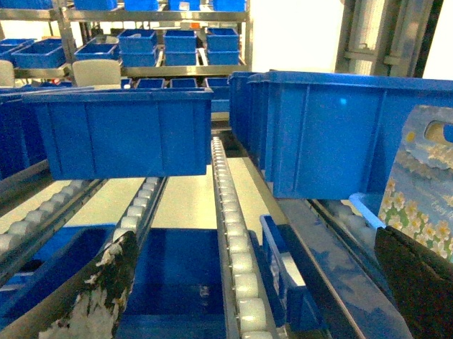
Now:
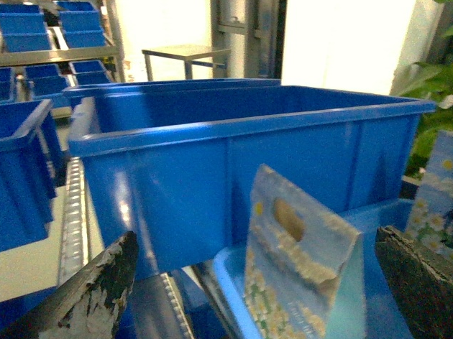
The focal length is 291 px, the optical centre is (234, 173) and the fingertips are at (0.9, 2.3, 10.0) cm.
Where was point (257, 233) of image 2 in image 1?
[404, 160]
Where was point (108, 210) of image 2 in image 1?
[280, 129]
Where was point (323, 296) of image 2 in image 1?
out of view
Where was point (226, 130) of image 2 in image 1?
[384, 83]
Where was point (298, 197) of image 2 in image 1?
out of view
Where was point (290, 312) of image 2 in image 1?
[433, 210]
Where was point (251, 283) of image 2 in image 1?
[387, 209]
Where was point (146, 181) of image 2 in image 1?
[314, 112]
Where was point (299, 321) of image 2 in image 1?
[443, 212]
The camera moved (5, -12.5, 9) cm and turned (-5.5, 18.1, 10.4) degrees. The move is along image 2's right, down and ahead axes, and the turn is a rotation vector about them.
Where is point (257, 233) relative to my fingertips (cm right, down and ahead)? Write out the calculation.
Same point in image 1: (404, 160)
Lens distortion: small
Without the rotation = (404, 160) rotated by (5.5, -18.1, -10.4) degrees = (292, 115)
Parallax in y = 115 - 233 = -118 px
Pixels from centre = 115 - 173 = -58 px
Depth = (focal length · move down - pixels from centre · move ahead) / parallax = (291 · (-12.5) - (-58) · 9) / (-118) = (-3637.5 - (-522)) / (-118) = -3115.5 / (-118) = 26.4 cm
Right of the camera = (x - centre x) · depth / focal length = (257 - 234) · 26.4 / 291 = 2.1 cm
Down from the camera = (y - centre y) · depth / focal length = (233 - 173) · 26.4 / 291 = 5.4 cm
Offset = (right, down, depth) - fingertips = (2.1, 5.4, 26.4) - (0.9, 2.3, 10.0) = (1.2, 3.1, 16.4) cm
Between the fingers? no
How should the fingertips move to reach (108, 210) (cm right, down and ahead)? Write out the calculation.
Same point in image 1: (280, 129)
Lens distortion: small
Without the rotation = (280, 129) rotated by (5.5, -18.1, -10.4) degrees = (176, 100)
Parallax in y = 100 - 210 = -110 px
Pixels from centre = 100 - 173 = -73 px
Depth = (focal length · move down - pixels from centre · move ahead) / parallax = (291 · (-12.5) - (-73) · 9) / (-110) = (-3637.5 - (-657)) / (-110) = -2980.5 / (-110) = 27.1 cm
Right of the camera ≈ -11.9 cm
Down from the camera ≈ 3.5 cm
Offset = (right, down, depth) - fingertips = (-11.9, 3.5, 27.1) - (0.9, 2.3, 10.0) = (-12.8, 1.2, 17.1) cm
Between the fingers? no
